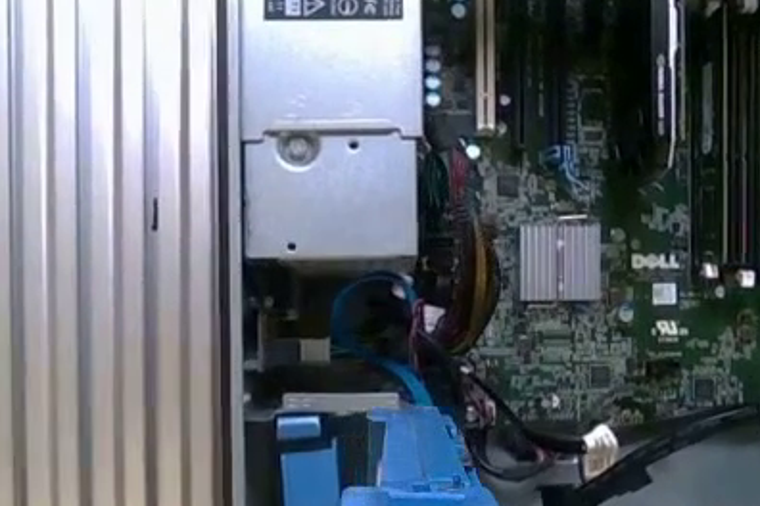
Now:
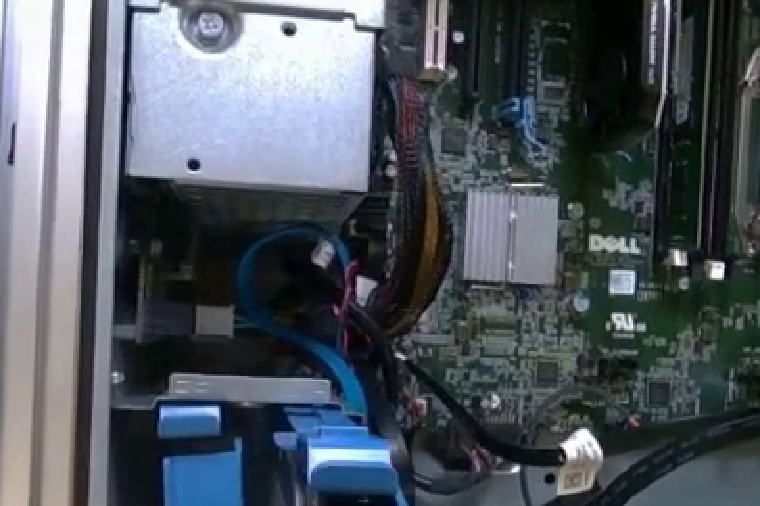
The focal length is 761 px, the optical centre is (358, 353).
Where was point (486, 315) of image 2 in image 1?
[543, 329]
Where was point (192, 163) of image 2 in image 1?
[291, 246]
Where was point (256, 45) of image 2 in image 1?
[330, 157]
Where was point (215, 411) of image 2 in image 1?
[317, 419]
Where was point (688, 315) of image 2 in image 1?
[726, 319]
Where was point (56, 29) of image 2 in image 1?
[184, 122]
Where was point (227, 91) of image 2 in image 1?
[313, 192]
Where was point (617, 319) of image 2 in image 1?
[661, 325]
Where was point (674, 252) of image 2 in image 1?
[706, 265]
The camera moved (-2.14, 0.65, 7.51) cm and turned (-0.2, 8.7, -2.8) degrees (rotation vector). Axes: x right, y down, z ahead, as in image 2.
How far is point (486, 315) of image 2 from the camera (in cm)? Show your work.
Match in image 1: (543, 329)
Lens distortion: small
Corrected for the turn = (543, 329) rotated by (0.2, -8.7, 2.8) degrees = (425, 333)
Parallax in x = 425 − 486 = -61 px
Pixels from centre = 425 − 358 = 67 px
Depth = (focal length × move right − pixels from centre × move ahead) ÷ parallax = (761 × (-2.14) − 67 × 7.51) ÷ (-61) = (-1628.54 − 503.17) ÷ (-61) = -2131.71 ÷ (-61) = 34.9 cm
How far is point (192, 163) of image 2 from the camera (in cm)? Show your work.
Match in image 1: (291, 246)
Lens distortion: small
Corrected for the turn = (291, 246) rotated by (0.2, -8.7, 2.8) degrees = (178, 234)
Parallax in y = 234 − 163 = 71 px
Pixels from centre = 234 − 353 = -119 px
Depth = (focal length × move down − pixels from centre × move ahead) ÷ parallax = (761 × 0.65 − (-119) × 7.51) ÷ 71 = (494.65 − (-893.69)) ÷ 71 = 1388.34 ÷ 71 = 19.6 cm
